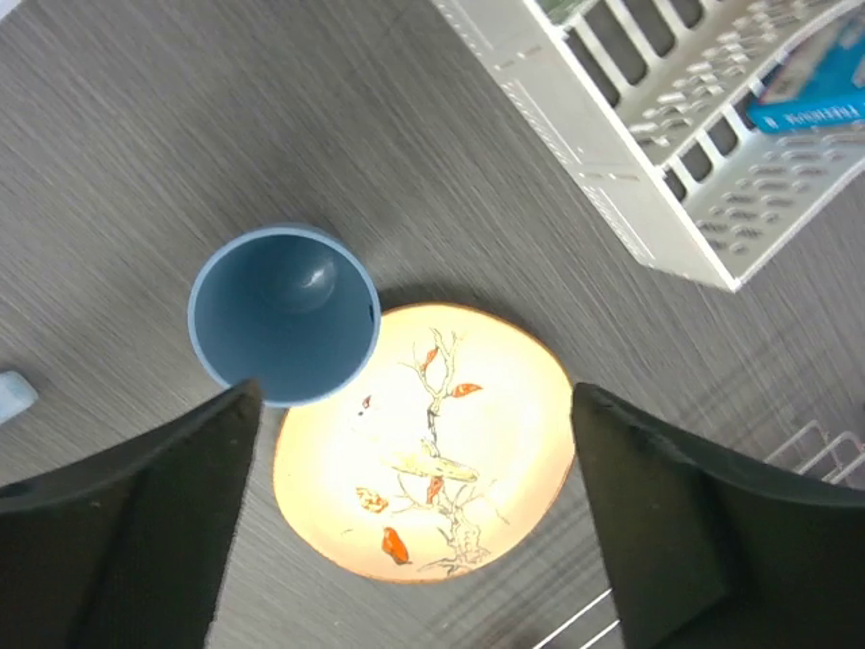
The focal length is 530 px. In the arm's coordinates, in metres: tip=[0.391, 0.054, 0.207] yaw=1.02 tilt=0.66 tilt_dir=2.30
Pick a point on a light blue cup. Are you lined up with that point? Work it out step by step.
Light blue cup: pixel (284, 314)
Going straight down, the gripper lands at: (381, 322)
Offset right in the image ~ -0.045 m
Offset up in the image ~ -0.017 m
Image right, in the arm's axes = (cos(yaw), sin(yaw)) = (cos(1.02), sin(1.02)) = (0.523, 0.852)
Image up, in the arm's axes = (-sin(yaw), cos(yaw)) = (-0.852, 0.523)
Move = offset right * image right + offset up * image up = -0.045 * (0.523, 0.852) + (-0.017) * (-0.852, 0.523) = (-0.009, -0.047) m
Goal = tip + move = (0.391, 0.054) + (-0.009, -0.047) = (0.382, 0.007) m
Length of the move = sqrt((-0.009)**2 + (-0.047)**2) = 0.048 m
Lined up (within 0.02 m)? 0.048 >= 0.02, so no
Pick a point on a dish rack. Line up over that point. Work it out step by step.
Dish rack: pixel (635, 88)
Going straight down, the gripper lands at: (381, 322)
Offset right in the image ~ 0.172 m
Offset up in the image ~ 0.116 m
Image right, in the arm's axes = (cos(yaw), sin(yaw)) = (cos(1.02), sin(1.02)) = (0.523, 0.852)
Image up, in the arm's axes = (-sin(yaw), cos(yaw)) = (-0.852, 0.523)
Move = offset right * image right + offset up * image up = 0.172 * (0.523, 0.852) + 0.116 * (-0.852, 0.523) = (-0.009, 0.207) m
Goal = tip + move = (0.391, 0.054) + (-0.009, 0.207) = (0.382, 0.261) m
Length of the move = sqrt((-0.009)**2 + 0.207**2) = 0.207 m
Lined up before moving (within 0.02 m)? 0.207 >= 0.02, so no
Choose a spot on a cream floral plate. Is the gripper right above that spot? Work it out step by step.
Cream floral plate: pixel (412, 476)
Going straight down, the gripper lands at: (381, 322)
Offset right in the image ~ 0.033 m
Offset up in the image ~ -0.136 m
Image right, in the arm's axes = (cos(yaw), sin(yaw)) = (cos(1.02), sin(1.02)) = (0.523, 0.852)
Image up, in the arm's axes = (-sin(yaw), cos(yaw)) = (-0.852, 0.523)
Move = offset right * image right + offset up * image up = 0.033 * (0.523, 0.852) + (-0.136) * (-0.852, 0.523) = (0.133, -0.043) m
Goal = tip + move = (0.391, 0.054) + (0.133, -0.043) = (0.524, 0.011) m
Length of the move = sqrt(0.133**2 + (-0.043)**2) = 0.140 m
Lined up (within 0.02 m)? 0.140 >= 0.02, so no
